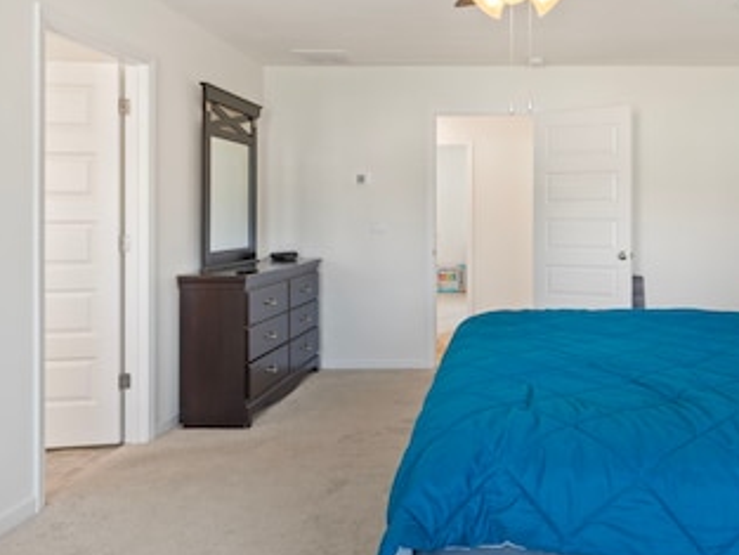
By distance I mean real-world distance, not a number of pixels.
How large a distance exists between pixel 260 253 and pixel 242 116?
1.13m

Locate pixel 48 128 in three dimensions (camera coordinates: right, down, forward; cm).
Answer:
(-158, -77, 388)

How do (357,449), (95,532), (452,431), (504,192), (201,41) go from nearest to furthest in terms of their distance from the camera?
1. (452,431)
2. (95,532)
3. (357,449)
4. (201,41)
5. (504,192)

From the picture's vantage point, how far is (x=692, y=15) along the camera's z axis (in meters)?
3.64

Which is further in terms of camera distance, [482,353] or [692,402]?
[482,353]

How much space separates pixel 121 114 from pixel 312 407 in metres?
2.02

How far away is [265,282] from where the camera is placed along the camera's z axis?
14.5ft

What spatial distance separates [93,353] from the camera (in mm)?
4004

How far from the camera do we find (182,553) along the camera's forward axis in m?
2.66

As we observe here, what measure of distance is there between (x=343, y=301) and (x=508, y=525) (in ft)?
14.3

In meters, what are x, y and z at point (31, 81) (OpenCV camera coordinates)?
(-1.31, -0.79, 3.05)

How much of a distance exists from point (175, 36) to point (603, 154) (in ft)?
9.55

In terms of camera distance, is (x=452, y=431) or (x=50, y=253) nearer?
(x=452, y=431)

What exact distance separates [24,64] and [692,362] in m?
2.78

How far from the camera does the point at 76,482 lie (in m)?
3.51

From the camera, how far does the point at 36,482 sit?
10.4 ft

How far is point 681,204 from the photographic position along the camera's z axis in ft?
16.5

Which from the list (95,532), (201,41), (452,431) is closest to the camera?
(452,431)

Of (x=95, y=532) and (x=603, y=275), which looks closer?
(x=95, y=532)

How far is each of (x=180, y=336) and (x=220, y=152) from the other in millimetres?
1207

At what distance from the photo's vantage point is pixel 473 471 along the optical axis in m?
1.34

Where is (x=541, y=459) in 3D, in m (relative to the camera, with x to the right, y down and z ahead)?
(0.35, 0.36, 1.33)

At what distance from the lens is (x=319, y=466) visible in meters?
3.45
